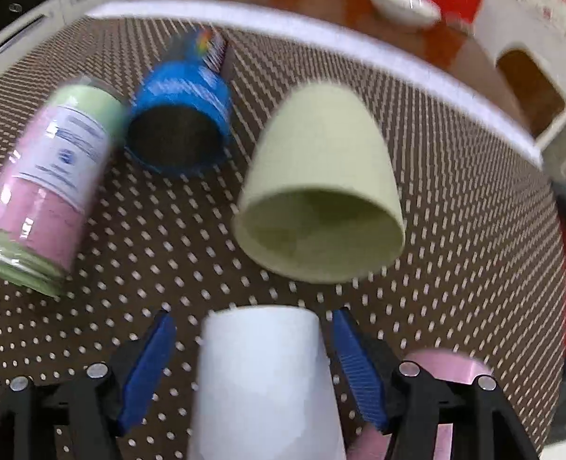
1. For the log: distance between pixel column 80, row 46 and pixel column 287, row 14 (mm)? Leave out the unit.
304
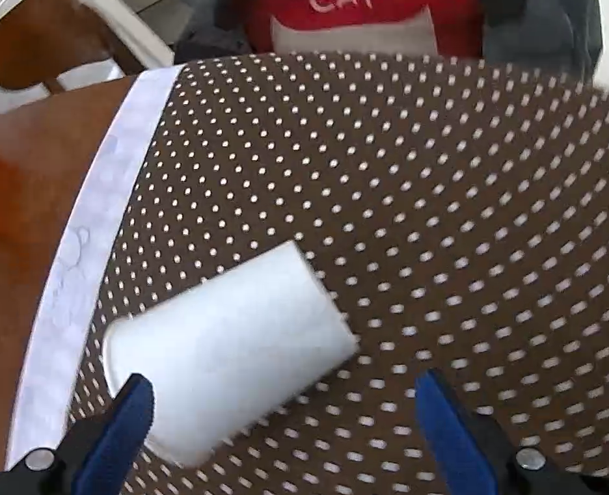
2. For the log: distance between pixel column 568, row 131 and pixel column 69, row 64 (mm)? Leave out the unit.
747
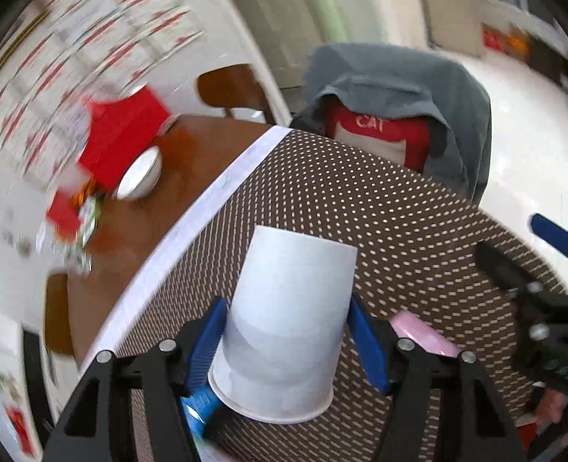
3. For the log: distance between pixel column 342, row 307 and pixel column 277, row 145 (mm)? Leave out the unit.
379
